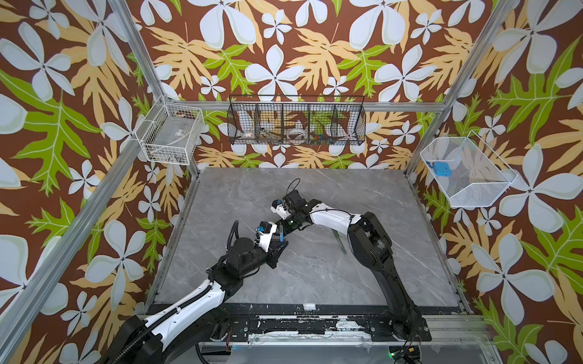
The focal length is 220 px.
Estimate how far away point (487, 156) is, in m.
0.751
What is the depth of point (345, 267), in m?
0.890
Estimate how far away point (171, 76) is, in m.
0.877
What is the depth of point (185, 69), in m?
0.853
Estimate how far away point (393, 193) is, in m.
1.153
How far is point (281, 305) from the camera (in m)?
0.831
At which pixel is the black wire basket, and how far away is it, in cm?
(313, 121), 99.5 cm
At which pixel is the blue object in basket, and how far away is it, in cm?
(441, 168), 87.5 cm
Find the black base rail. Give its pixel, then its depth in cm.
(247, 322), 76.4 cm
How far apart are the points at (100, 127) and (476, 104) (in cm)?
124.3
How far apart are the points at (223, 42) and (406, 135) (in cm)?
89.8
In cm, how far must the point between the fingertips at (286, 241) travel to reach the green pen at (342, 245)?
28.7
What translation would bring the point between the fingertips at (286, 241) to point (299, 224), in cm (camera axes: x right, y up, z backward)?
4.8, 5.4, -7.3
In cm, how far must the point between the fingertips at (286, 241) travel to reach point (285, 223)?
11.8
